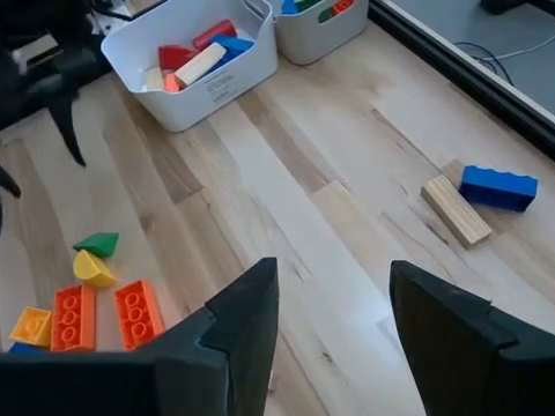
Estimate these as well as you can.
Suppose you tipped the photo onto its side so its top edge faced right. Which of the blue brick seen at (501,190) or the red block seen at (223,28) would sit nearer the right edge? the red block
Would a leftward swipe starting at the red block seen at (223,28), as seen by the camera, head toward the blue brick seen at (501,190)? no
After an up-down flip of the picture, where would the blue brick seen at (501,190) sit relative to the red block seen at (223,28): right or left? right
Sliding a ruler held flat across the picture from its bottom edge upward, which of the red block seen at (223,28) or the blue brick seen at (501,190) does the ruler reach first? the blue brick
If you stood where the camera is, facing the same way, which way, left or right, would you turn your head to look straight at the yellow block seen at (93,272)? left
